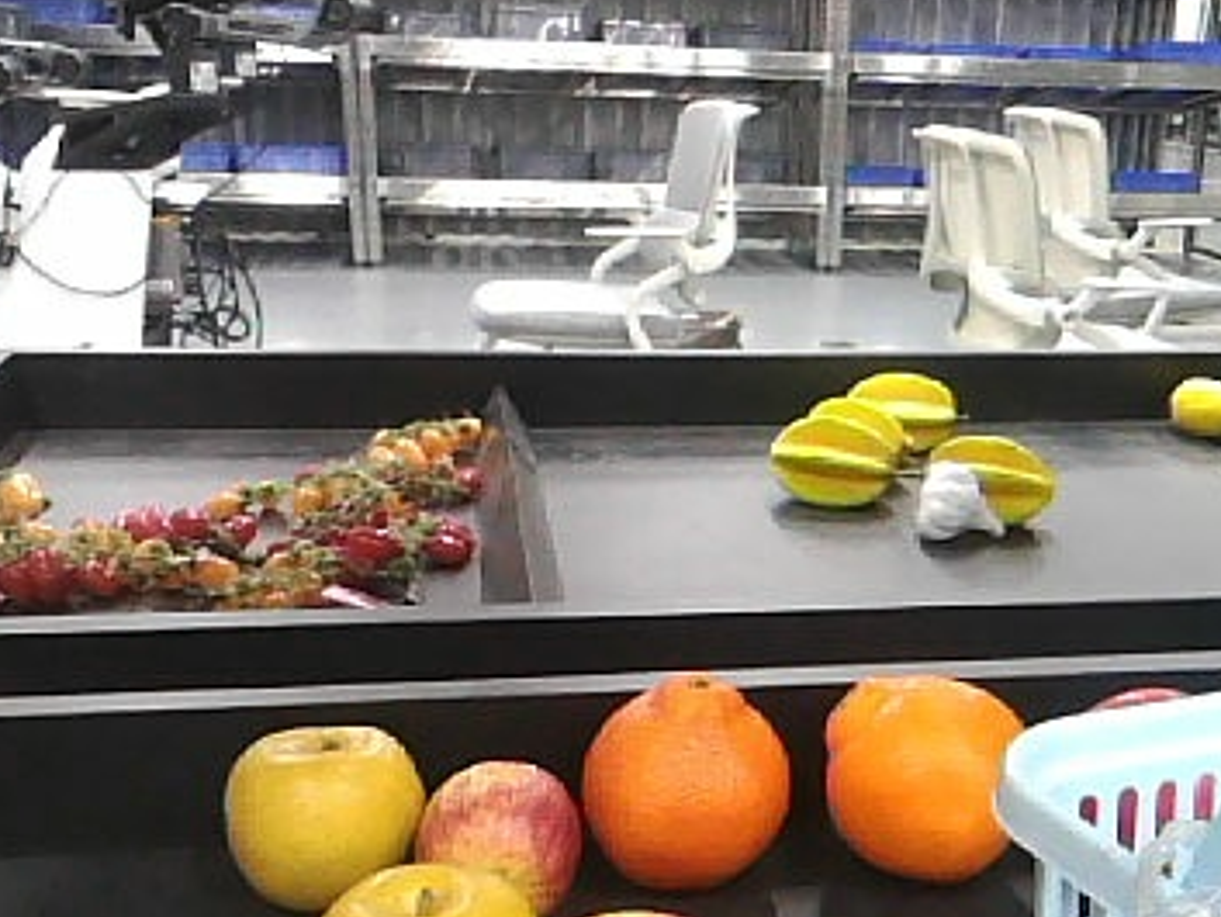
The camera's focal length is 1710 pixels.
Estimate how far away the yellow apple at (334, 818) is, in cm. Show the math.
Real size ≈ 7.7 cm
Edges: (226, 818), (416, 818)
Size in pixels = 416 - 226 = 190 px
Distance from the camera = focal length × real size / size in pixels = 1710 × 7.7 / 190 = 69.3 cm
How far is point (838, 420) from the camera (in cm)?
136.3
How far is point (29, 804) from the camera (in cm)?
76.7
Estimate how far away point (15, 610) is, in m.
1.06
